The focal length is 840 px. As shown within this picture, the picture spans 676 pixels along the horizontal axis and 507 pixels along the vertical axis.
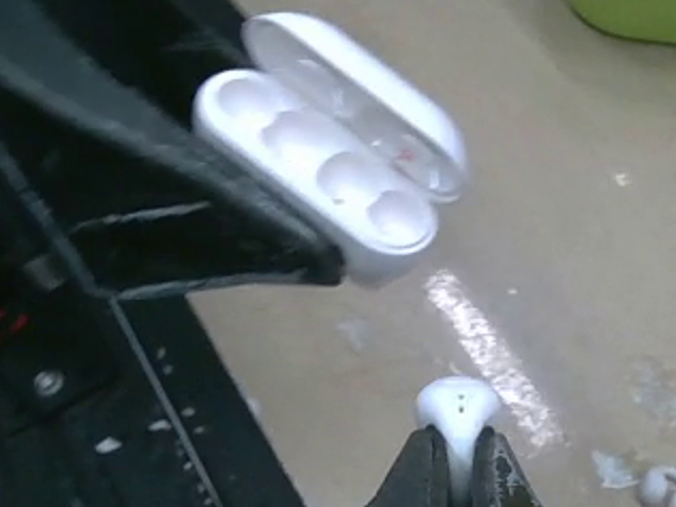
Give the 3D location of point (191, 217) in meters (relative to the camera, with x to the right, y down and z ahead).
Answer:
(-0.036, -0.009, 0.222)

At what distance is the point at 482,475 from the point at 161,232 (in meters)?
0.14

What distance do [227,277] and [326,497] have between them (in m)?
0.23

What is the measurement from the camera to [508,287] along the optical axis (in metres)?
0.46

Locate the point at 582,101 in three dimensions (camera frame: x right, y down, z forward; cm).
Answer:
(15.1, -9.4, 51.4)

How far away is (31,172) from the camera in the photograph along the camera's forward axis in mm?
229

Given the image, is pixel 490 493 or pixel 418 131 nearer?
pixel 490 493

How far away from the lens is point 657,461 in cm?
39.9

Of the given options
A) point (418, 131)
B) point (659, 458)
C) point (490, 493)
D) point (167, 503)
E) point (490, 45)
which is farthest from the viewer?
point (490, 45)

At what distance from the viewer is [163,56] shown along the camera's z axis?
0.25m

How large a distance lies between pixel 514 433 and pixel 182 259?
24.8 cm

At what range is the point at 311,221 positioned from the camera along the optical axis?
20.8 centimetres

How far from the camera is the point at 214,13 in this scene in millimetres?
236

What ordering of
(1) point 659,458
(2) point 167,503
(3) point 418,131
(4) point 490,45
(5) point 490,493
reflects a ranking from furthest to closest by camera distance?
(4) point 490,45 → (2) point 167,503 → (1) point 659,458 → (3) point 418,131 → (5) point 490,493

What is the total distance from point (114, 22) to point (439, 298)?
26.6cm

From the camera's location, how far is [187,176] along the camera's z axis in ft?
0.69

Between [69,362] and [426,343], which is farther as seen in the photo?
[69,362]

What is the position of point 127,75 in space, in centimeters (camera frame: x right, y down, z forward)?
(-5.7, -4.9, 25.2)

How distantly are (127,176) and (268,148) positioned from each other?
3.8 cm

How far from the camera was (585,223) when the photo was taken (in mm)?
473

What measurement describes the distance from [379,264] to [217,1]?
0.283 ft

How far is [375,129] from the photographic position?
20.8 centimetres

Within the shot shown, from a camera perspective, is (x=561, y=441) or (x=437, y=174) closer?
(x=437, y=174)
